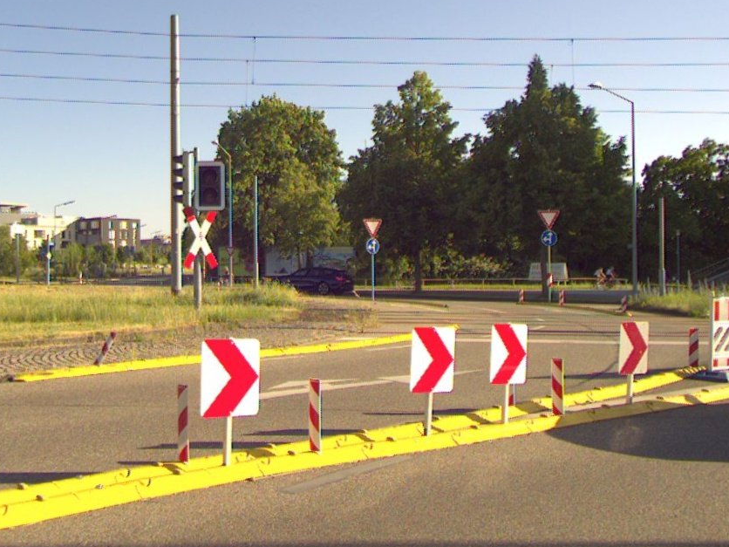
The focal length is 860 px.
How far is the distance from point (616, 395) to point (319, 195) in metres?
51.4

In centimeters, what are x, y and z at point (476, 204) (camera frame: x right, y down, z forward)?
(585, -362, 4850)

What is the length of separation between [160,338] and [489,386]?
534 cm

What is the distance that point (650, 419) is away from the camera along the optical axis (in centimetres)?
875

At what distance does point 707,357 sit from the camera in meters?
12.4

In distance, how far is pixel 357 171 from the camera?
52.1 meters

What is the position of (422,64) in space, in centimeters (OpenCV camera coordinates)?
(351, -1264, 5551)

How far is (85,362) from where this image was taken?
10120mm

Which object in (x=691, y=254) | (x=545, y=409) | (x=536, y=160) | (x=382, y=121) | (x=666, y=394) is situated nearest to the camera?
(x=545, y=409)

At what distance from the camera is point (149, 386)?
9109 mm

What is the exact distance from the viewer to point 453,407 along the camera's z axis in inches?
341

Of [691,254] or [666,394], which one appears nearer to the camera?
[666,394]

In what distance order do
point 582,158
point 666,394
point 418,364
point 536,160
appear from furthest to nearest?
point 582,158
point 536,160
point 666,394
point 418,364

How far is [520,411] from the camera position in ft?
28.3

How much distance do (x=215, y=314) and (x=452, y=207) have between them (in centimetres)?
3453

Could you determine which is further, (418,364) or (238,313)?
(238,313)

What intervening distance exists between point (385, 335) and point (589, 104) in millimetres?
37898

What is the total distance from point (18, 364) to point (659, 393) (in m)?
7.06

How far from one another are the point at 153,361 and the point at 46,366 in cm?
159

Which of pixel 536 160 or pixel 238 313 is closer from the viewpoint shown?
pixel 238 313

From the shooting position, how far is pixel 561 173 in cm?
4661

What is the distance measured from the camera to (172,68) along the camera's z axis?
25761mm

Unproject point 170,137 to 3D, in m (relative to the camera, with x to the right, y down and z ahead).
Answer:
(-5.94, -4.02, 25.77)
